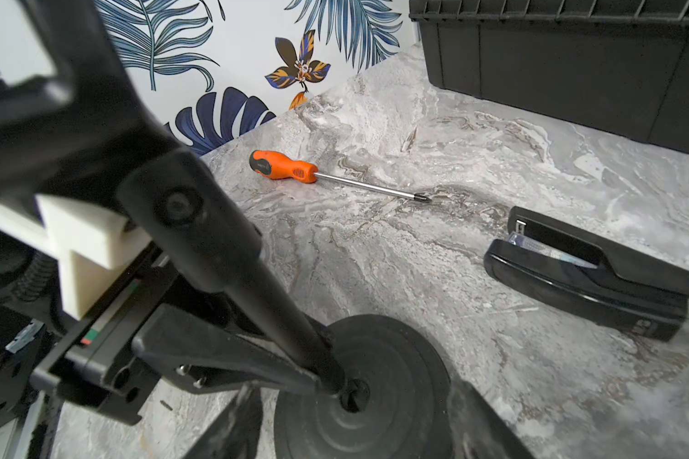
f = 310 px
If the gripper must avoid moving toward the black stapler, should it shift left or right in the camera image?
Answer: left
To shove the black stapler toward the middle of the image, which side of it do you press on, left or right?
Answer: right
